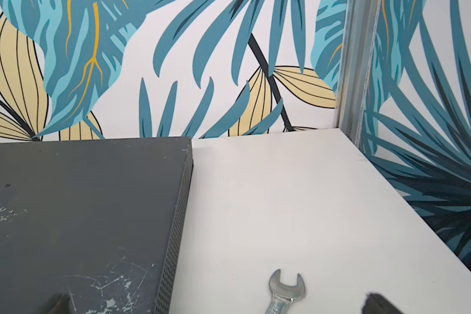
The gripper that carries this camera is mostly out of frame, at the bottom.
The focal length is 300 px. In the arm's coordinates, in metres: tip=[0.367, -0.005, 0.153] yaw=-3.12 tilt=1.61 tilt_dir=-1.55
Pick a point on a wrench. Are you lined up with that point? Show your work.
Wrench: at (284, 295)
Spot straight below the gripper: below the picture
Gap right in the picture: about 0.048 m
Gap up in the picture: about 0.112 m
Picture right, in the arm's axes = (cos(yaw), sin(yaw)) = (cos(-3.12), sin(-3.12)) = (-1.000, -0.022)
Picture up, in the arm's axes = (-sin(yaw), cos(yaw)) = (0.022, -1.000)
Move = gap right * picture right + gap up * picture up = 0.048 * (-1.000, -0.022) + 0.112 * (0.022, -1.000) = (-0.046, -0.113) m
Goal = tip + move = (0.367, -0.005) + (-0.046, -0.113) = (0.321, -0.118) m
Distance to move = sqrt((-0.046)^2 + (-0.113)^2) = 0.122 m
Lined up (within 0.02 m)? 0.122 >= 0.02, so no
